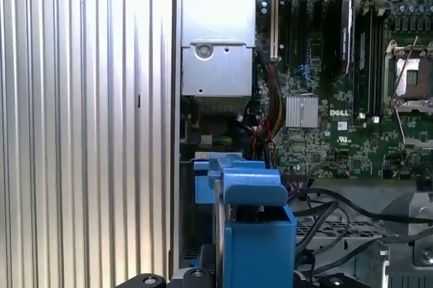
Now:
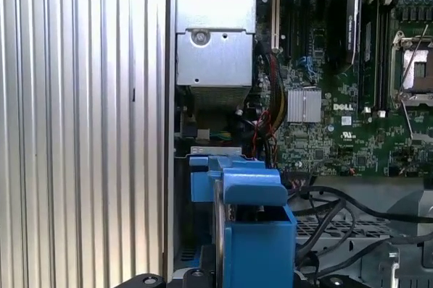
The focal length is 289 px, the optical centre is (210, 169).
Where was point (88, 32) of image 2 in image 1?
[96, 42]
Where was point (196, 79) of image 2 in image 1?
[200, 90]
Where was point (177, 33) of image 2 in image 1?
[182, 47]
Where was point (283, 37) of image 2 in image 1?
[281, 46]
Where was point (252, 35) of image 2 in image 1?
[252, 48]
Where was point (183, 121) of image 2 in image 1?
[187, 127]
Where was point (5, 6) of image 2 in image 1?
[17, 17]
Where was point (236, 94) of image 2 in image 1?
[237, 103]
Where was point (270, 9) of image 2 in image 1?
[269, 20]
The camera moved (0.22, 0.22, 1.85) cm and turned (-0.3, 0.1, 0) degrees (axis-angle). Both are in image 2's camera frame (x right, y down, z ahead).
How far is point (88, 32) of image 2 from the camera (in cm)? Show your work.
Same point in image 1: (96, 42)
Lens distortion: small
With the camera's turn undone = (96, 42) rotated by (0.3, -0.1, 0) degrees = (95, 40)
Shift in y = 40 - 32 = 8 px, too small to triangulate
Depth by eye ≈ 39.6 cm
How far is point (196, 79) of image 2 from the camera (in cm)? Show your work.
Same point in image 1: (200, 90)
Lens distortion: small
With the camera's turn undone = (200, 90) rotated by (0.3, -0.1, 0) degrees = (199, 88)
Shift in y = 88 - 79 = 9 px, too small to triangulate
Depth by eye ≈ 23.8 cm
